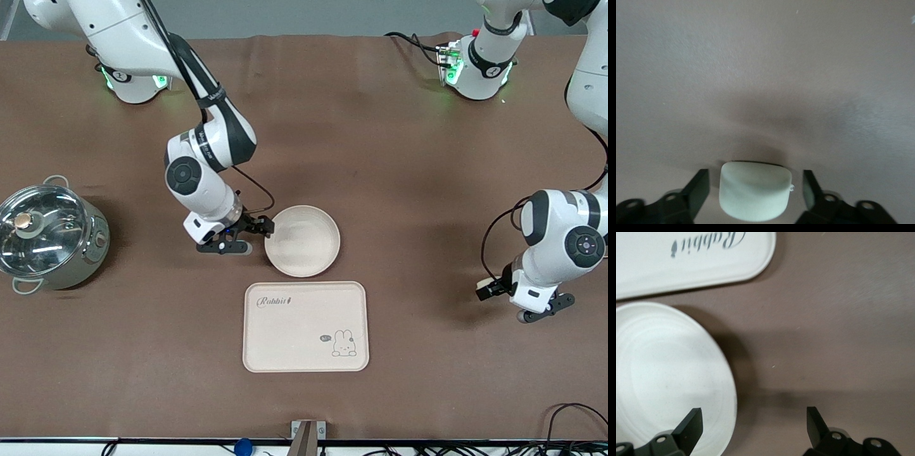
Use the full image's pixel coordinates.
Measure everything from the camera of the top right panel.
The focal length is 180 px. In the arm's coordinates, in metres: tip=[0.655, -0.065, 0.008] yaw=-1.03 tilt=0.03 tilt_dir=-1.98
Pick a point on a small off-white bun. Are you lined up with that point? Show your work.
Small off-white bun: pixel (755, 190)
Spot straight below the gripper: (755, 182)
Gap right in the picture ≈ 0.001 m
Gap up in the picture ≈ 0.006 m, ignoring height (the point only appears below the landing spot because of the viewpoint)
Picture right, in the arm's axes = (cos(yaw), sin(yaw)) = (cos(-1.03), sin(-1.03)) = (0.515, -0.857)
Picture up, in the arm's axes = (-sin(yaw), cos(yaw)) = (0.857, 0.515)
Move = gap right × picture right + gap up × picture up = 0.001 × (0.515, -0.857) + 0.006 × (0.857, 0.515) = (0.006, 0.002) m
Goal = tip + move = (0.655, -0.065) + (0.006, 0.002) = (0.661, -0.063) m
Distance to move = √(0.006² + 0.002²) = 0.006 m
Lined up (within 0.02 m)? 0.006 < 0.02, so yes
